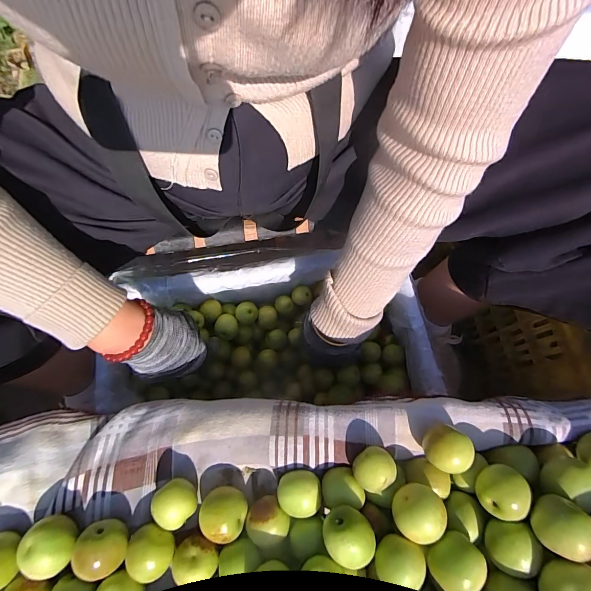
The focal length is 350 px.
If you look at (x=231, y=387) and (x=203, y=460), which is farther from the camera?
(x=231, y=387)

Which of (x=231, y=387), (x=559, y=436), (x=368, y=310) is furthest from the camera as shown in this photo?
(x=231, y=387)

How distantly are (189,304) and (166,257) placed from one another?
2.97 inches

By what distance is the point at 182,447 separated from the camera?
0.938ft

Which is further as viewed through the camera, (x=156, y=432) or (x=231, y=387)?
(x=231, y=387)

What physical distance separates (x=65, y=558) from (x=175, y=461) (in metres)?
0.09

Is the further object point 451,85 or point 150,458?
point 150,458

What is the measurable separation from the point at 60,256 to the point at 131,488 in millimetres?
192

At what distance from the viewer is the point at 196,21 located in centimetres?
15.0

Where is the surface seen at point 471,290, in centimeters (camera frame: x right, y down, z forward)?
(21.5, -0.6, 42.8)

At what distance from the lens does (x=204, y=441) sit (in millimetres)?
283

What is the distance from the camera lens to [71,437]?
30.1 centimetres

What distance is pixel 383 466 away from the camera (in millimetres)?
242

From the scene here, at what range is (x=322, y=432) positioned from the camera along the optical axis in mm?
273

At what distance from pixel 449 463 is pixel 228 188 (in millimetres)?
277

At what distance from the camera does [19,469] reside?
0.27 meters

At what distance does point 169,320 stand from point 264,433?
147 mm

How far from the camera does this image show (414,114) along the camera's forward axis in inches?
8.79

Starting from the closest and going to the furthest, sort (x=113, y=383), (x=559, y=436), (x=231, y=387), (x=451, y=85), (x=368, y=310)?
1. (x=451, y=85)
2. (x=559, y=436)
3. (x=368, y=310)
4. (x=113, y=383)
5. (x=231, y=387)

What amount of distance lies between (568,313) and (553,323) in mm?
110

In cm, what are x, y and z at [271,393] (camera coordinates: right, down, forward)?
(-3.8, 15.6, 55.5)

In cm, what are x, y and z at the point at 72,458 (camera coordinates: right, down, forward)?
(-18.5, 13.5, 29.0)

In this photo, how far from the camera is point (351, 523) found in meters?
0.23
